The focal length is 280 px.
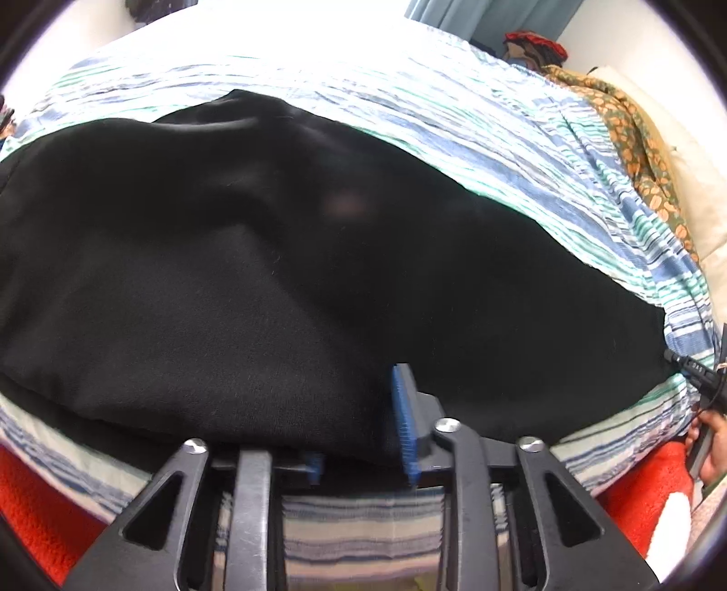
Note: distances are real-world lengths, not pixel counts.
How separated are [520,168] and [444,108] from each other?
14.5 centimetres

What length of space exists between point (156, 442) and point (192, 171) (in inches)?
5.60

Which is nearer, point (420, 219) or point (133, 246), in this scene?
point (133, 246)

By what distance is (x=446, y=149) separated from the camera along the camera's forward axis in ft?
0.913

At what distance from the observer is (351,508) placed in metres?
0.105

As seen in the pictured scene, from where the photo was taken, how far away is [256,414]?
0.079 m

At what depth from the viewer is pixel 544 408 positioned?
148 millimetres

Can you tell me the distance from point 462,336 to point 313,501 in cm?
11.2

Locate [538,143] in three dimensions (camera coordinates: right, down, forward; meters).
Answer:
(0.399, -0.351, 0.458)

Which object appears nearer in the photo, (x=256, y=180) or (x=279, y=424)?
(x=279, y=424)

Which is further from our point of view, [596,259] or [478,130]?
[478,130]

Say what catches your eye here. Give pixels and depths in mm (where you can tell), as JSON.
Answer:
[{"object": "black pants", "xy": [282, 255], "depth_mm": 134}, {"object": "orange floral blanket", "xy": [636, 150]}, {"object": "striped bed", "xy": [523, 137], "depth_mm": 437}]

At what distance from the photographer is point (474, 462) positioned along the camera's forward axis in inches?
2.42

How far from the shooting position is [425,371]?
134 millimetres

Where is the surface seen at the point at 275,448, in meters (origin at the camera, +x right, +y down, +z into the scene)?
(-0.026, 0.045, 0.074)

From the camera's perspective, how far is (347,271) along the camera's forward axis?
139 mm

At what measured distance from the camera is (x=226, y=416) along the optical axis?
0.076 meters

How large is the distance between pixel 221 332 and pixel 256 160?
0.110m
